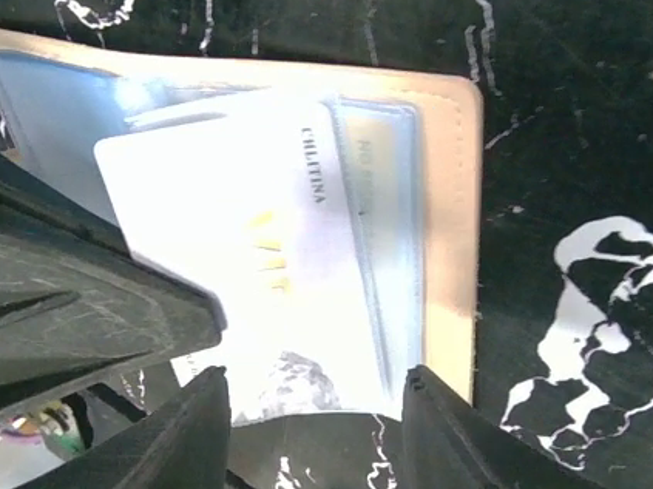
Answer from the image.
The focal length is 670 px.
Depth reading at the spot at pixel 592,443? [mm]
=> Approximately 166 millimeters.
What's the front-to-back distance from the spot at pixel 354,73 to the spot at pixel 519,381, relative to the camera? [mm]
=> It's 27 millimeters farther away.
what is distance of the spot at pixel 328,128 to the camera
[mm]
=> 148 millimeters.
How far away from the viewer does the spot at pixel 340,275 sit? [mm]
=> Close to 166 millimeters.
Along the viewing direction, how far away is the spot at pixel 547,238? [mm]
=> Roughly 140 millimeters.
